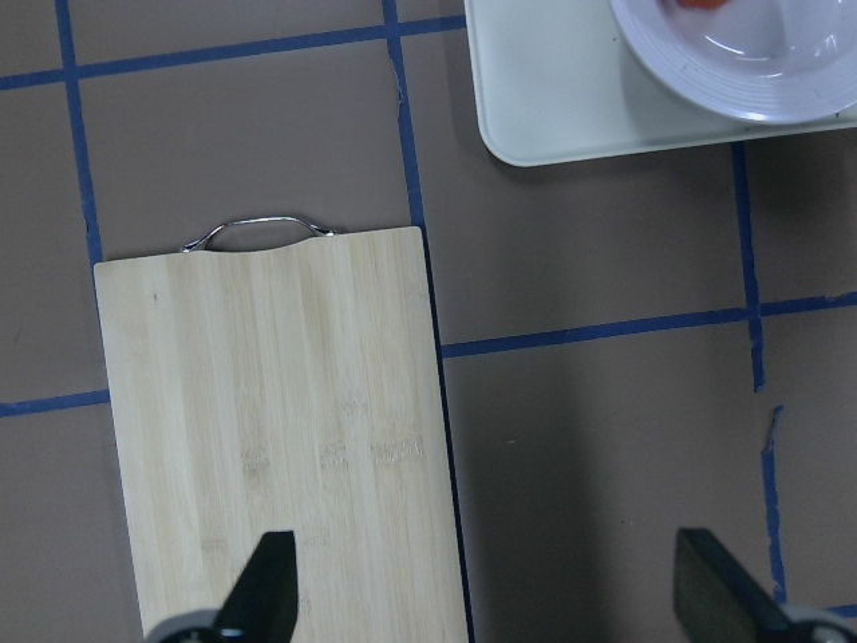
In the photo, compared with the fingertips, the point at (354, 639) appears lower.
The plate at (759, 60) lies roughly 44 centimeters from the fingertips.
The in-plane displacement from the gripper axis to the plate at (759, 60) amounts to 23 centimeters right and 22 centimeters up.
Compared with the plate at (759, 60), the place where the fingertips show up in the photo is lower.
